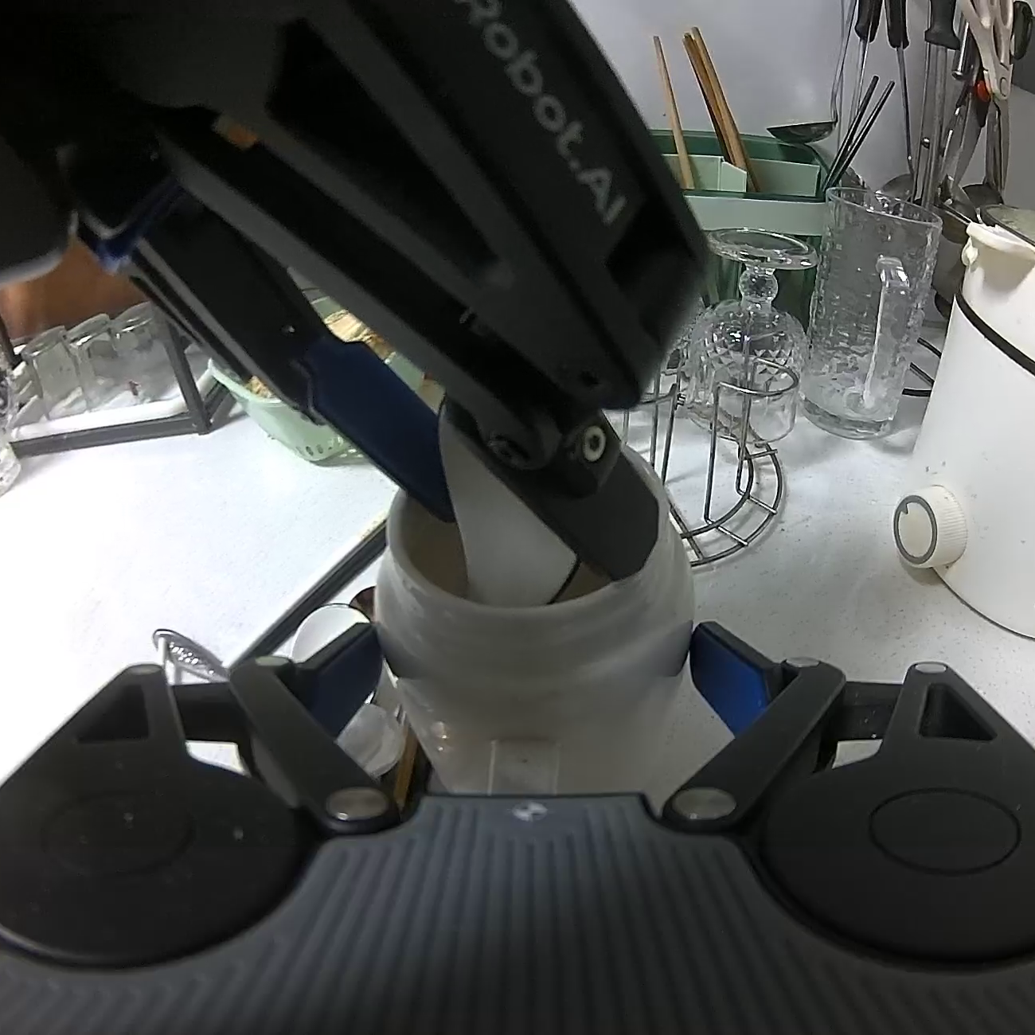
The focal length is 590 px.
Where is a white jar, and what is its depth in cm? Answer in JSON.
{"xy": [556, 698], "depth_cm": 11.3}
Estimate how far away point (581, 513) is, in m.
0.097
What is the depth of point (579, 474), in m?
0.088
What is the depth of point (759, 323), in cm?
28.4
